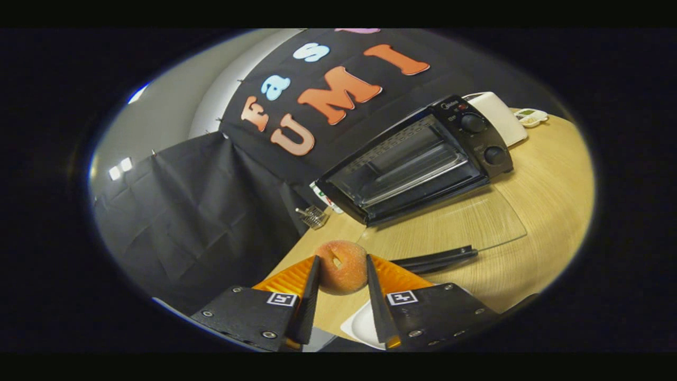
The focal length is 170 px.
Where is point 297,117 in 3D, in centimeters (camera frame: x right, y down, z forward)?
(-25.6, -48.7, 83.9)

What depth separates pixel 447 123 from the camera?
199 millimetres

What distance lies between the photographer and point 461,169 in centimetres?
24.9

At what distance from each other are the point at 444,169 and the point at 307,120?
0.80 meters

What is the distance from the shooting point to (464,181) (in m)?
0.25

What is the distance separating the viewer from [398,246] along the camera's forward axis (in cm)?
29.6

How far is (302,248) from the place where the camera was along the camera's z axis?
70.0cm

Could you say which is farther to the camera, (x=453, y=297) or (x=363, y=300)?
(x=363, y=300)

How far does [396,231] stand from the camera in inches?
13.12

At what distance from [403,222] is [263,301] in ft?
1.06

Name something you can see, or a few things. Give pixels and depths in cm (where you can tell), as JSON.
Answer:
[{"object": "white plate", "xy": [362, 325]}, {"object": "dark handle", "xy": [436, 258], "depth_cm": 18.0}, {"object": "wooden table", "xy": [539, 212]}, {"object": "white appliance", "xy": [502, 116]}, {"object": "black toaster oven", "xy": [423, 159]}, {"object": "small wire holder", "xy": [313, 215]}]

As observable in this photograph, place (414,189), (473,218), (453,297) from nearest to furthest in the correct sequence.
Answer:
(453,297) < (473,218) < (414,189)

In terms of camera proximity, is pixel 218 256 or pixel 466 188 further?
pixel 218 256

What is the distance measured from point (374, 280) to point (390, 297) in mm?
28

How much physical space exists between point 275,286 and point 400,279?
82 millimetres

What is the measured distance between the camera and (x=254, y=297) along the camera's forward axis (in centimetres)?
6.4

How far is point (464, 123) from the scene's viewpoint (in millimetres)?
179

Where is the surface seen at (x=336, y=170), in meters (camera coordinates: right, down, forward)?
(-0.014, -0.055, 0.347)
